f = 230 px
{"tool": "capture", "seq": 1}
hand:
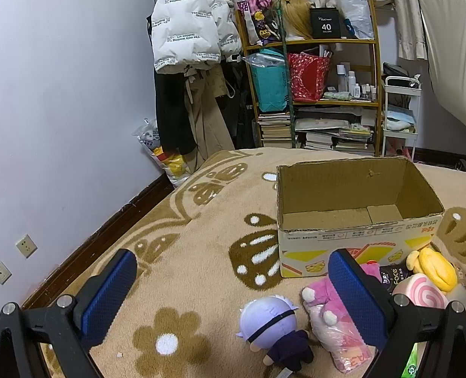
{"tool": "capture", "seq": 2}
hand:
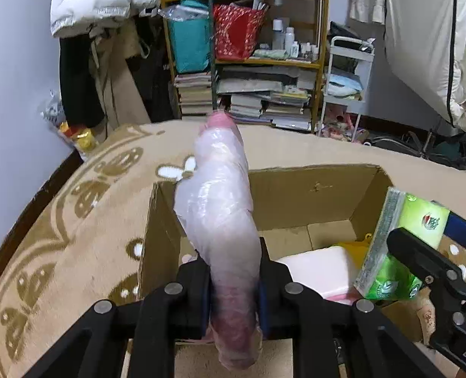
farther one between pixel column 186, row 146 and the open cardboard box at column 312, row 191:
pixel column 186, row 146
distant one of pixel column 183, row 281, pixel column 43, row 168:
pixel column 43, row 168
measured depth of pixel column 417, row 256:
92 mm
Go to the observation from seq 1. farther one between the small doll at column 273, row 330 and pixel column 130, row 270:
the small doll at column 273, row 330
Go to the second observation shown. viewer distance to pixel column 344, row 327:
62 mm
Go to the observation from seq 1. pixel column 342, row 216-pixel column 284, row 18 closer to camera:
pixel column 342, row 216
